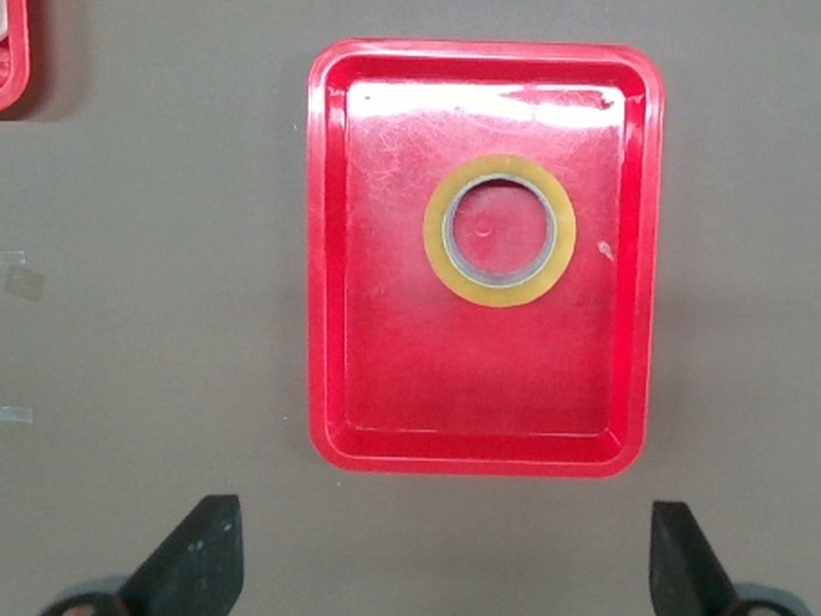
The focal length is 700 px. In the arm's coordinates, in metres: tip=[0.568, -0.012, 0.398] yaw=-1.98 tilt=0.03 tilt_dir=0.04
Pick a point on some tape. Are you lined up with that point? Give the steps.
Tape: at (513, 288)
Spot straight below the gripper: (485, 301)
Offset right in the image ≈ 0.020 m
Offset up in the image ≈ 0.010 m
Image right, in the arm's axes = (cos(yaw), sin(yaw)) = (cos(-1.98), sin(-1.98)) = (-0.398, -0.917)
Image up, in the arm's axes = (-sin(yaw), cos(yaw)) = (0.917, -0.398)
Move = offset right * image right + offset up * image up = 0.020 * (-0.398, -0.917) + 0.010 * (0.917, -0.398) = (0.001, -0.022) m
Target = tip + move = (0.568, -0.012) + (0.001, -0.022) = (0.569, -0.034) m
Distance to move = sqrt(0.001^2 + (-0.022)^2) = 0.022 m
Lined up (within 0.02 m)? 0.022 >= 0.02, so no
